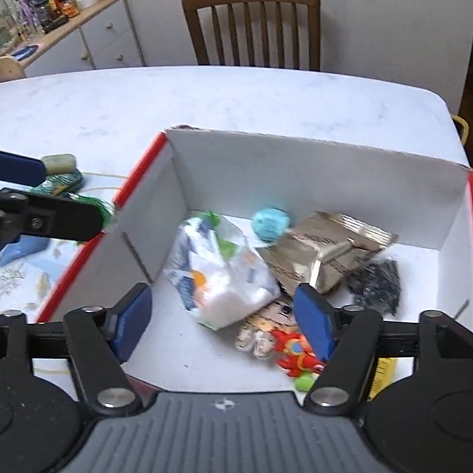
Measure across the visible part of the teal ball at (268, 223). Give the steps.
Actual size ≈ 3.4 cm
Endpoints: (256, 236), (282, 211)
Size in pixels = √((282 - 256)² + (236 - 211)²) = 36 px
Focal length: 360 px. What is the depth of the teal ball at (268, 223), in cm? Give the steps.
Depth = focal length × actual size / size in pixels = 360 × 3.4 / 36 = 34.0 cm
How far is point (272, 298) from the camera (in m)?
0.274
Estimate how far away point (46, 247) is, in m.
0.399
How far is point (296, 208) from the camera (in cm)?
34.1
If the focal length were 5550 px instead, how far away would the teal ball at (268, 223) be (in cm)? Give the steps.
Depth = focal length × actual size / size in pixels = 5550 × 3.4 / 36 = 524.2 cm
